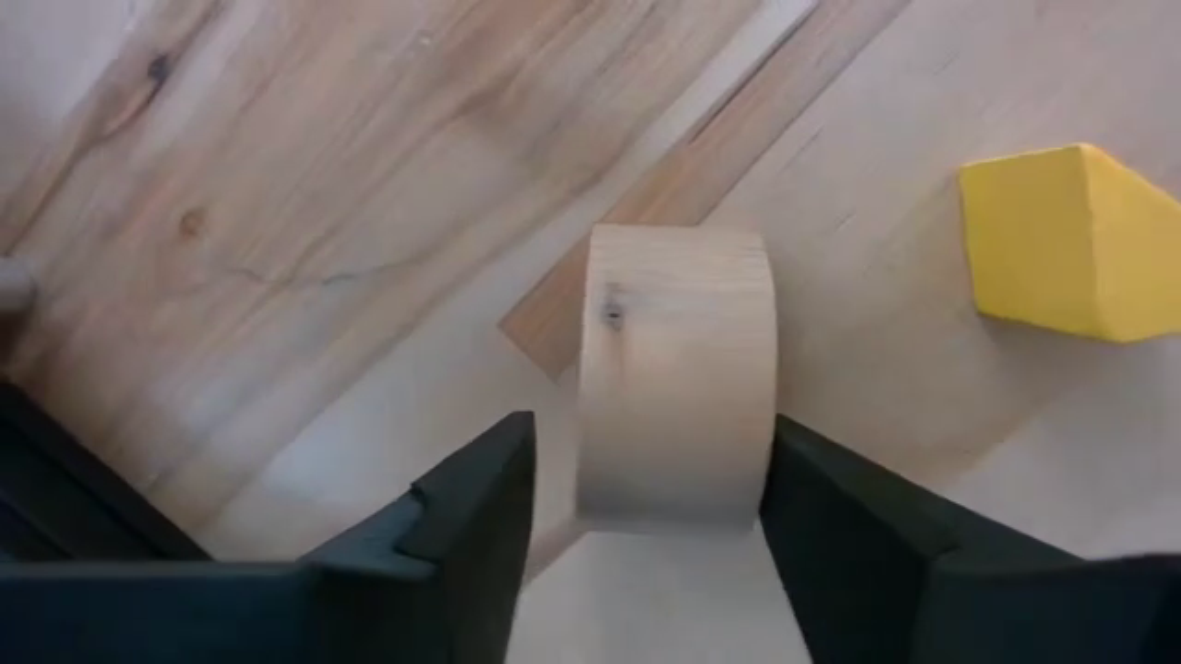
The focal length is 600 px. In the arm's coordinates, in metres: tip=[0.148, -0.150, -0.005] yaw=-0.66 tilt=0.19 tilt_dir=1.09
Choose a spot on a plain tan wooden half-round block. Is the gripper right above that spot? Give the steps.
Plain tan wooden half-round block: at (674, 377)
Where the gripper would land: (650, 441)
Gap right in the image ~ 0.003 m
Gap up in the image ~ 0.016 m
Image right, in the arm's axes = (cos(yaw), sin(yaw)) = (cos(-0.66), sin(-0.66)) = (0.790, -0.613)
Image up, in the arm's axes = (-sin(yaw), cos(yaw)) = (0.613, 0.790)
Move = gap right * image right + gap up * image up = 0.003 * (0.790, -0.613) + 0.016 * (0.613, 0.790) = (0.012, 0.011) m
Target = tip + move = (0.148, -0.150) + (0.012, 0.011) = (0.160, -0.139) m
Length of the move = sqrt(0.012**2 + 0.011**2) = 0.016 m
Lined up (within 0.02 m)? 0.016 < 0.02, so yes
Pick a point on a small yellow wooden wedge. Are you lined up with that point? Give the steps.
Small yellow wooden wedge: at (1069, 240)
Where the gripper would land: (650, 441)
Gap right in the image ~ 0.059 m
Gap up in the image ~ 0.036 m
Image right, in the arm's axes = (cos(yaw), sin(yaw)) = (cos(-0.66), sin(-0.66)) = (0.790, -0.613)
Image up, in the arm's axes = (-sin(yaw), cos(yaw)) = (0.613, 0.790)
Move = gap right * image right + gap up * image up = 0.059 * (0.790, -0.613) + 0.036 * (0.613, 0.790) = (0.069, -0.008) m
Target = tip + move = (0.148, -0.150) + (0.069, -0.008) = (0.217, -0.158) m
Length of the move = sqrt(0.069**2 + (-0.008)**2) = 0.069 m
Lined up (within 0.02 m)? 0.069 >= 0.02, so no
